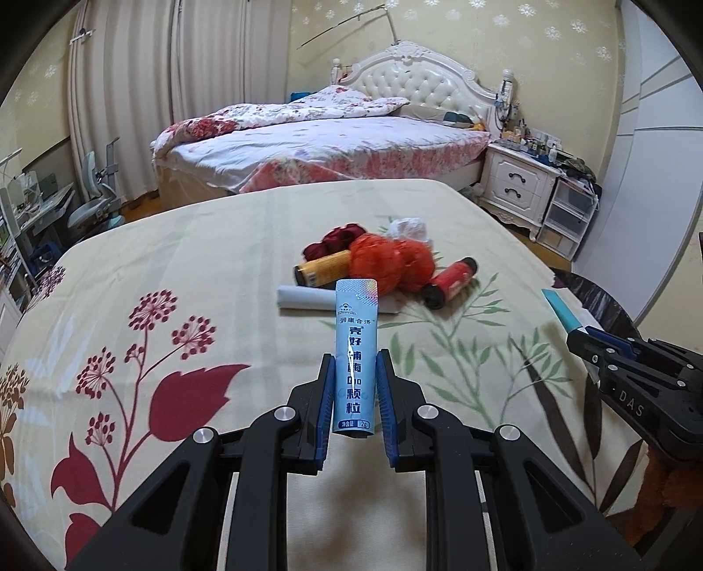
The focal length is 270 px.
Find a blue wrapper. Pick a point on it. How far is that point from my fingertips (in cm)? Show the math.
Where the fingertips would meet: pixel (354, 365), depth ≈ 13.1 cm
Blue wrapper: pixel (357, 296), depth ≈ 14.6 cm
Forward = object depth - fingertip depth = 14.6 - 13.1 = 1.5 cm
Right of the fingertips ≈ 0.1 cm
Down from the fingertips ≈ -3.4 cm
Distance = sqrt(forward^2 + right^2 + down^2) = sqrt(1.5^2 + 0.1^2 + (-3.4)^2) = 3.7 cm
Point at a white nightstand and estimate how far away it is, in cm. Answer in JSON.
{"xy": [516, 183], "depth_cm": 146.5}
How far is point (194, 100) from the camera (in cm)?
175.3
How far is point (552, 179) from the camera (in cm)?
127.8
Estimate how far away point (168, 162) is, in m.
1.087
